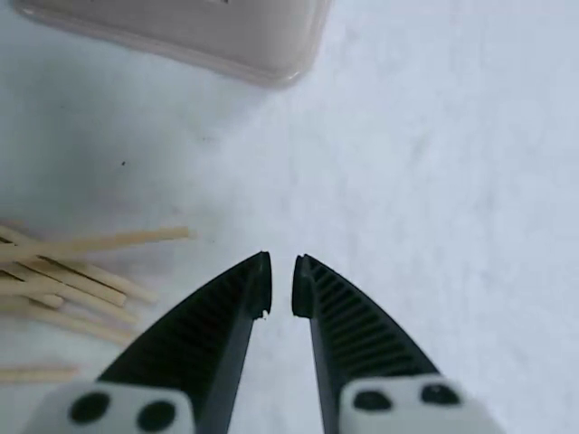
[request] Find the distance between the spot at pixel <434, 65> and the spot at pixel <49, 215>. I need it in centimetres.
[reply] My estimate is 18.5 cm.
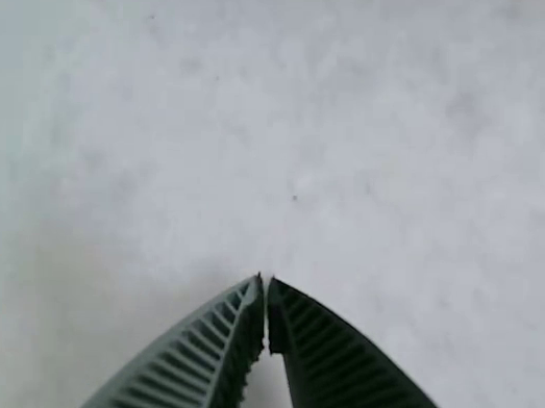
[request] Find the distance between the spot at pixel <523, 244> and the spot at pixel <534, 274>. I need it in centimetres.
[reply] My estimate is 0.8 cm.
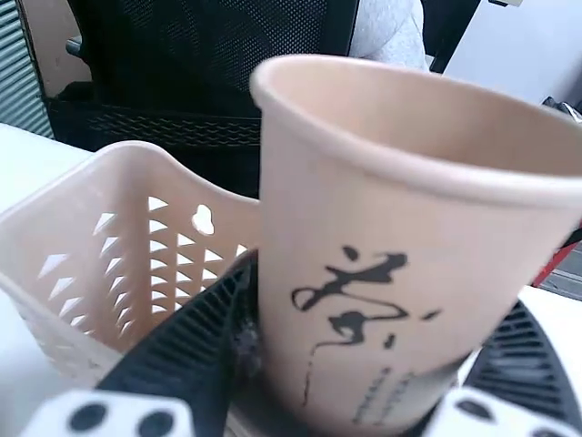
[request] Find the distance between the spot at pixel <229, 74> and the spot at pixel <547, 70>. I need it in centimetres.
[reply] My estimate is 181.1 cm.
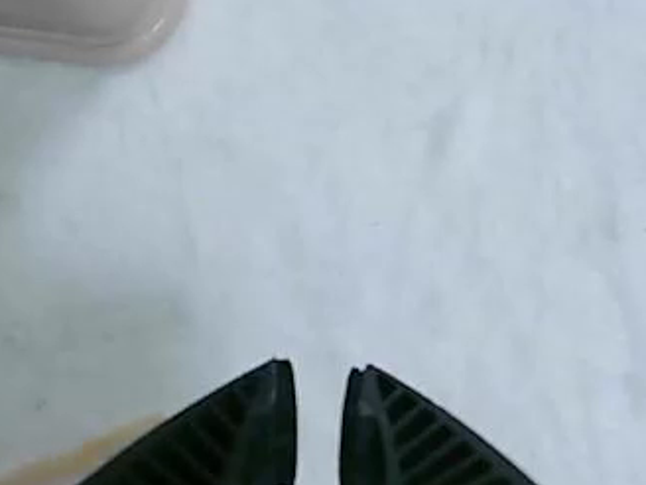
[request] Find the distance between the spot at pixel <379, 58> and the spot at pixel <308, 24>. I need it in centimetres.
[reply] My estimate is 1.7 cm.
